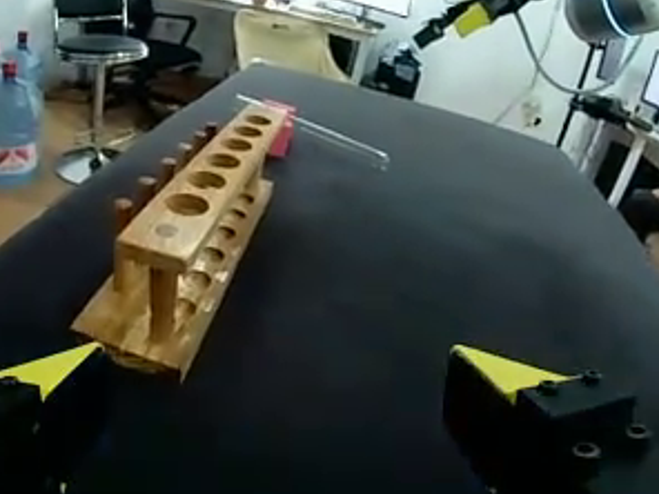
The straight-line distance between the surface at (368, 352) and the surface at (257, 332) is 73 mm.
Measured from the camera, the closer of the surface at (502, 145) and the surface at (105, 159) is the surface at (502, 145).
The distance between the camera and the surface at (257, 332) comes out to 290 mm.
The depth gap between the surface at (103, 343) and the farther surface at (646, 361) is 126 mm.
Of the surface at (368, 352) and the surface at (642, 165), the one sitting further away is the surface at (642, 165).
